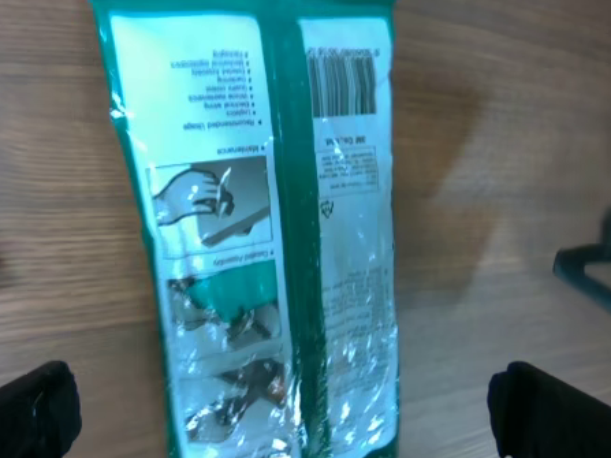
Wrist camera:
Q: Length of the straight line joining the surface at (7, 120) and the packet seen at (261, 241)? Reply in plain English.
A: About 4.4 inches.
Q: For this image, determine the depth of the packet seen at (261, 241). Reply in plain English.
A: 7.8 inches or so.
Q: Compute the depth of the surface at (371, 302) in camera coordinates. Reply in plain English.
A: It's about 9.4 inches away.
Q: Report the depth value at the surface at (476, 142). Reply in plain English.
A: Somewhere near 10.9 inches.
